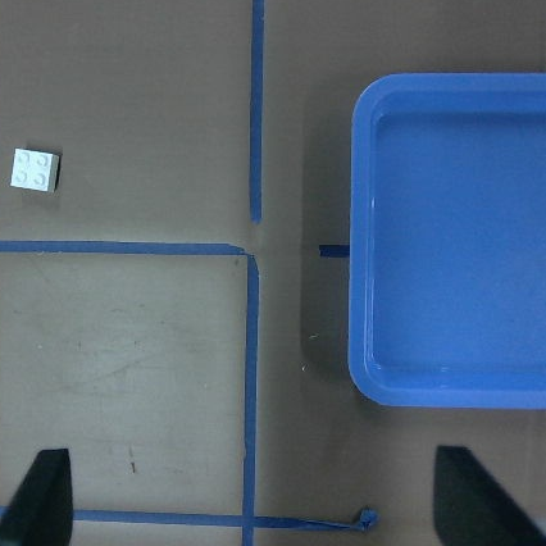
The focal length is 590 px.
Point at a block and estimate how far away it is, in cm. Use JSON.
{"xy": [33, 167], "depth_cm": 51.3}
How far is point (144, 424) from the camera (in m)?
0.52
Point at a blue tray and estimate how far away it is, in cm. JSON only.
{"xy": [483, 295], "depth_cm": 50.0}
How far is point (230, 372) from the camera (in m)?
0.52
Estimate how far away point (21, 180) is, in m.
0.51
